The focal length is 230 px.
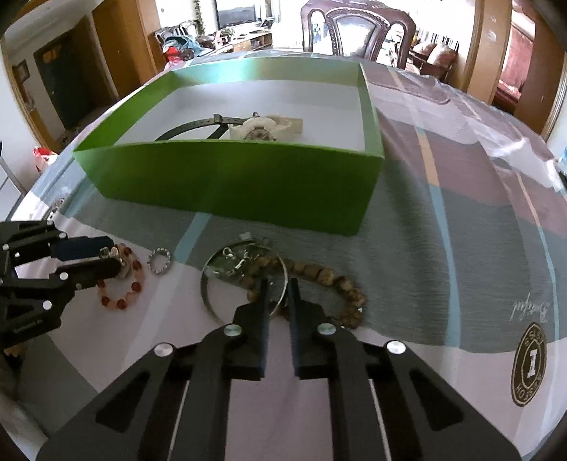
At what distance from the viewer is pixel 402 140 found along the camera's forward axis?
226 mm

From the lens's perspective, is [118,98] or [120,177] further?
[118,98]

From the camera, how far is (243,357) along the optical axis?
68mm

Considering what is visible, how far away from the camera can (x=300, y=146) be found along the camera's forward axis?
0.105 meters

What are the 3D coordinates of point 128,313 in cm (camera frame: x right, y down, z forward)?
(-11.5, 6.2, 13.1)

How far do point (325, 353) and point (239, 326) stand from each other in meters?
0.034

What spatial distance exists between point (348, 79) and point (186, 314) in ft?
0.972

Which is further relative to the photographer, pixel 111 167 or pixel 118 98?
pixel 118 98

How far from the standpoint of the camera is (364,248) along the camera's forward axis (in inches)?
6.07

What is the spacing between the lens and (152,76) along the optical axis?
2.219m

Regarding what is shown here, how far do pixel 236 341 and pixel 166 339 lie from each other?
0.274ft

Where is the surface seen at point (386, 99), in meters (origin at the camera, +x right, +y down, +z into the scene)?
(0.171, -0.215, 0.300)

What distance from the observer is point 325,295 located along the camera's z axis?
0.137 meters

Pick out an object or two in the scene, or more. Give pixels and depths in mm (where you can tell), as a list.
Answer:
- silver bangle (242, 279)
- worktop (447, 247): 150 mm

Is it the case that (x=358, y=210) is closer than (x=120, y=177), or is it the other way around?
(x=358, y=210)

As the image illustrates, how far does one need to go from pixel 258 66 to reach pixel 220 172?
8.04 inches

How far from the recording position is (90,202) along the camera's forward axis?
0.200 metres

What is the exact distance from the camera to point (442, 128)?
254 mm
